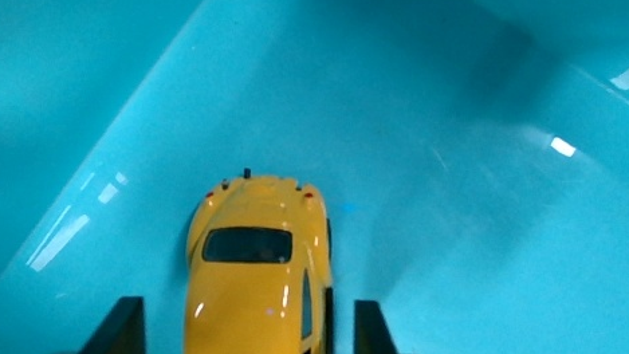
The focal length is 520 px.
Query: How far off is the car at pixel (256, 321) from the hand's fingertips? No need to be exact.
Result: 2 cm.
